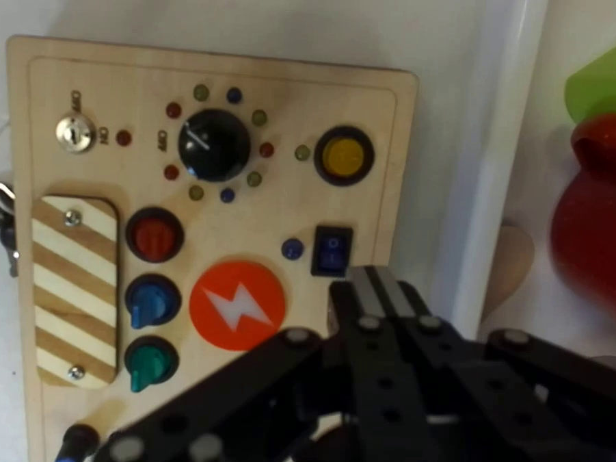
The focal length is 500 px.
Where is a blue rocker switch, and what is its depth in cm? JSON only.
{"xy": [331, 251], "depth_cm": 20.1}
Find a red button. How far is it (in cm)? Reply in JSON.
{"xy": [156, 236], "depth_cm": 19.5}
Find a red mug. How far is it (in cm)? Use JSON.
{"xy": [610, 232], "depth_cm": 19.5}
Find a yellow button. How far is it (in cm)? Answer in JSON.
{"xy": [342, 157], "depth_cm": 19.0}
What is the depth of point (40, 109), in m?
0.182
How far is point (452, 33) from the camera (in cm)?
20.7
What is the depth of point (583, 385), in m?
0.105
